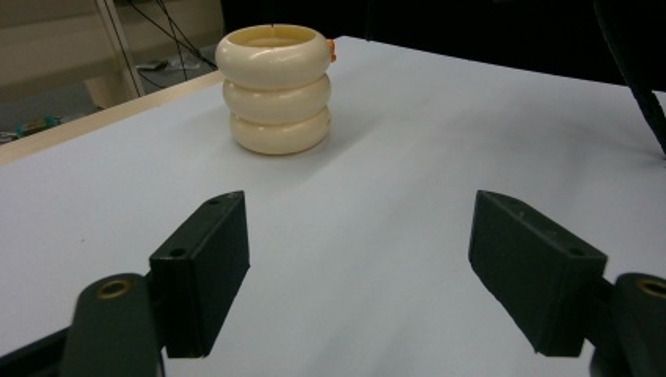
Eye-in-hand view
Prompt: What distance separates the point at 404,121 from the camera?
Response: About 39.3 cm.

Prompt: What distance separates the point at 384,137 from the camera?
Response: About 36.4 cm.

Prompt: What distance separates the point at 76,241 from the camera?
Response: About 24.3 cm.

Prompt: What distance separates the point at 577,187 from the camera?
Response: About 29.7 cm.

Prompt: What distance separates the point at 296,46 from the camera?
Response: About 27.8 cm.

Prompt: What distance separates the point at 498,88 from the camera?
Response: About 46.1 cm.

